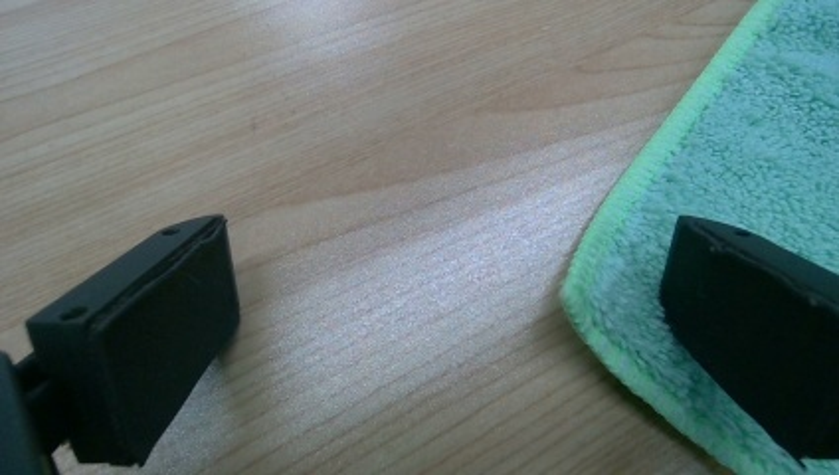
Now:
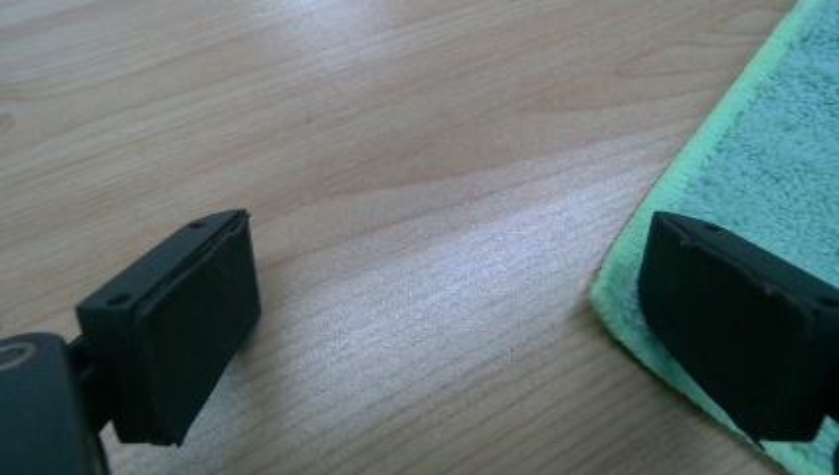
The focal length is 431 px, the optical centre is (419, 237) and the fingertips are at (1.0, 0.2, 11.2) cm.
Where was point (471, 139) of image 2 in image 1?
[423, 143]
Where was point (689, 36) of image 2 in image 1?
[653, 28]
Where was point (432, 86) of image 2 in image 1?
[383, 87]
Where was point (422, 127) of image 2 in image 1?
[372, 131]
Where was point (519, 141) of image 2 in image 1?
[473, 144]
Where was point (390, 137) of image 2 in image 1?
[339, 143]
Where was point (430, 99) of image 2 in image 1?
[381, 102]
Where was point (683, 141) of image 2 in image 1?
[646, 138]
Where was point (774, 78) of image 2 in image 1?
[740, 70]
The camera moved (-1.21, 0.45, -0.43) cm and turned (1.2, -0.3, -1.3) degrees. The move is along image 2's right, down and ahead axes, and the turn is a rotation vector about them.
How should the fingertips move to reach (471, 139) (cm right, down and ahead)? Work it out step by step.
Same point in image 1: (423, 143)
Lens distortion: small
With the camera's turn undone = (423, 143) rotated by (-1.2, 0.3, 1.3) degrees = (427, 153)
Disparity in x = 427 − 471 = -44 px
Pixels from centre = 427 − 419 = 8 px
Depth = (focal length × move right − pixels from centre × move ahead) ÷ disparity = (431 × (-1.21) − 8 × (-0.43)) ÷ (-44) = (-521.51 − (-3.44)) ÷ (-44) = -518.07 ÷ (-44) = 11.8 cm
Right of the camera = (x − centre x) × depth ÷ focal length = (471 − 419) × 11.8 ÷ 431 = 1.4 cm
Down from the camera = (y − centre y) × depth ÷ focal length = (139 − 237) × 11.8 ÷ 431 = -2.7 cm
Offset = (right, down, depth) − fingertips = (1.4, -2.7, 11.8) − (1.0, 0.2, 11.2) = (0.4, -2.9, 0.6) cm
Between the fingers? no
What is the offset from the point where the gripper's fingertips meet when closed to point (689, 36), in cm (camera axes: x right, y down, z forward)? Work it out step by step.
Same point in image 1: (653, 28)
Lens distortion: small
With the camera's turn undone = (653, 28) rotated by (-1.2, 0.3, 1.3) degrees = (658, 44)
Disparity in x = 658 − 689 = -31 px
Pixels from centre = 658 − 419 = 239 px
Depth = (focal length × move right − pixels from centre × move ahead) ÷ disparity = (431 × (-1.21) − 239 × (-0.43)) ÷ (-31) = (-521.51 − (-102.77)) ÷ (-31) = -418.74 ÷ (-31) = 13.5 cm
Right of the camera ≈ 8.6 cm
Down from the camera ≈ -6.4 cm
Offset = (right, down, depth) − fingertips = (8.6, -6.4, 13.5) − (1.0, 0.2, 11.2) = (7.6, -6.6, 2.3) cm
Between the fingers? no
